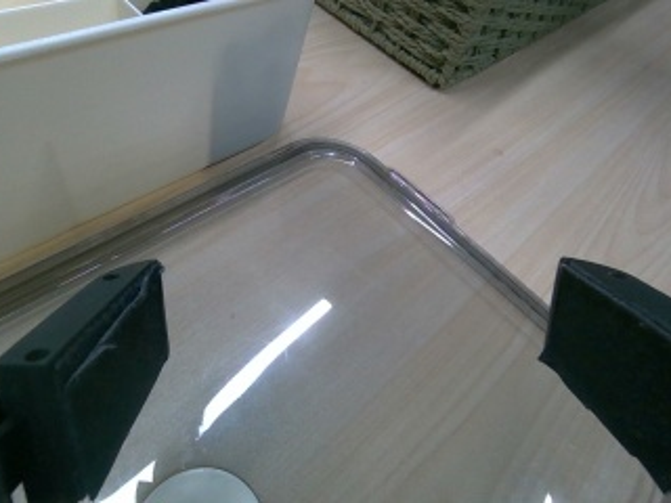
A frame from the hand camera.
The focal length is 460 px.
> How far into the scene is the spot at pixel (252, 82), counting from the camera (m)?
0.172
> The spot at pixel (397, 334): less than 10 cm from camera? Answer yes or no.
no
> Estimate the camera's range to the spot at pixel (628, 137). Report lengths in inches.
11.6
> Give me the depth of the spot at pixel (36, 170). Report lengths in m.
0.130
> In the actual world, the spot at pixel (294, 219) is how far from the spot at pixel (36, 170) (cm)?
9.4
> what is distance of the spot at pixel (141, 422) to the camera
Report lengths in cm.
13.3
